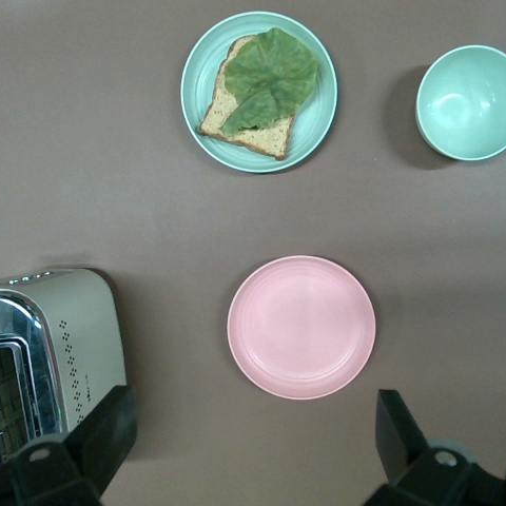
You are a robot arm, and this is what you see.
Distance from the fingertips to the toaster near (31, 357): 332 millimetres.
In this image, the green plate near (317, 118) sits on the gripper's right.
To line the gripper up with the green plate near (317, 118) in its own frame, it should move 55 millimetres to the right and 210 millimetres up.
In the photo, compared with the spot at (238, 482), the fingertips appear higher.
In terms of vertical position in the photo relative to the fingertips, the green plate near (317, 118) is further up.
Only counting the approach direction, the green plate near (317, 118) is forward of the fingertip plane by 385 millimetres.
